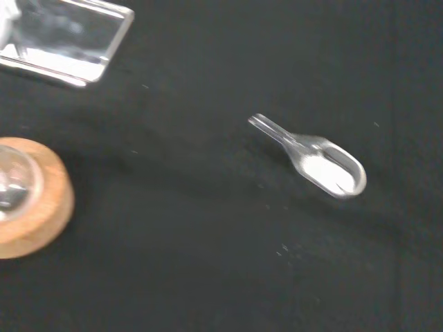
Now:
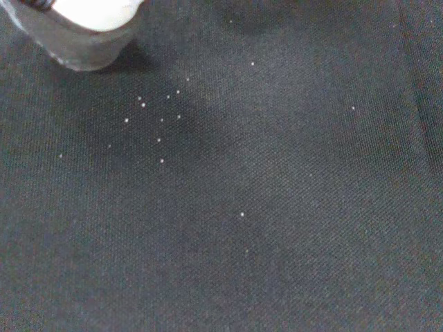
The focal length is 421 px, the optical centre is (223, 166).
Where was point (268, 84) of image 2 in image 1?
[340, 246]
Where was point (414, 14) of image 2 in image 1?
[410, 225]
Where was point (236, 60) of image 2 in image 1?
[328, 233]
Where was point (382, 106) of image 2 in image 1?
[387, 265]
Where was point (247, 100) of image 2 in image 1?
[330, 251]
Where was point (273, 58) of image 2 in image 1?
[344, 235]
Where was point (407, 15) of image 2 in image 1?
[406, 225]
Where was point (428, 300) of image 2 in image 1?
out of view
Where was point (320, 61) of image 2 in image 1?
[363, 240]
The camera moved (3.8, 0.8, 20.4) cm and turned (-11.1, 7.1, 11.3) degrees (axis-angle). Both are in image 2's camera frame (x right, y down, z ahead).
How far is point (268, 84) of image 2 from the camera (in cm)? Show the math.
Same point in image 1: (340, 246)
Lens distortion: small
With the camera's turn undone = (340, 246) rotated by (11.1, -7.1, -11.3) degrees = (289, 145)
Shift in y = 145 - 84 = 61 px
Pixels from centre = 145 - 166 = -21 px
Depth = (focal length * move down - pixels from centre * move ahead) / shift = (421 * 0.8 - (-21) * 20.4) / 61 = (336.8 - (-428.4)) / 61 = 765.2 / 61 = 12.5 cm
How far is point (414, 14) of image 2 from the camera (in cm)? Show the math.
Same point in image 1: (410, 225)
Lens distortion: small
With the camera's turn undone = (410, 225) rotated by (11.1, -7.1, -11.3) degrees = (350, 112)
Shift in y = 112 - 14 = 98 px
Pixels from centre = 112 - 166 = -54 px
Depth = (focal length * move down - pixels from centre * move ahead) / shift = (421 * 0.8 - (-54) * 20.4) / 98 = (336.8 - (-1101.6)) / 98 = 1438.4 / 98 = 14.7 cm
